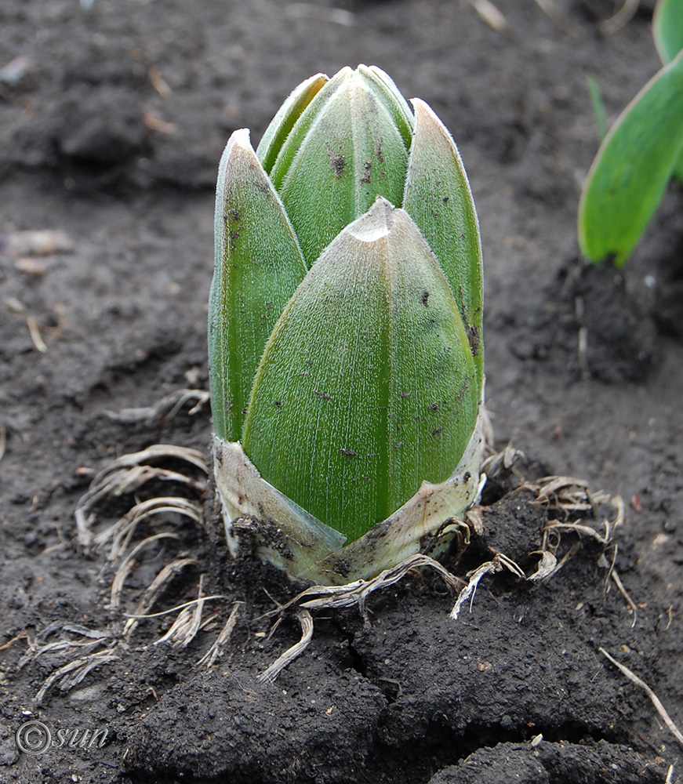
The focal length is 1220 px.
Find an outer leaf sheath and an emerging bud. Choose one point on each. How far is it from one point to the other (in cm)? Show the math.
Outer leaf sheath: pixel (363, 379), depth ≈ 19.5 cm
Emerging bud: pixel (346, 332), depth ≈ 19.2 cm
Gap across the image ≈ 0.8 cm
Depth gap = 19.5 - 19.2 = 0.3 cm
Distance = √(gap across the image² + depth gap²) = √(0.8² + 0.3²) = 0.9 cm
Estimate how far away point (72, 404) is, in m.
0.276
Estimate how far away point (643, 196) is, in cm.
27.6
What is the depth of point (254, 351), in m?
0.205
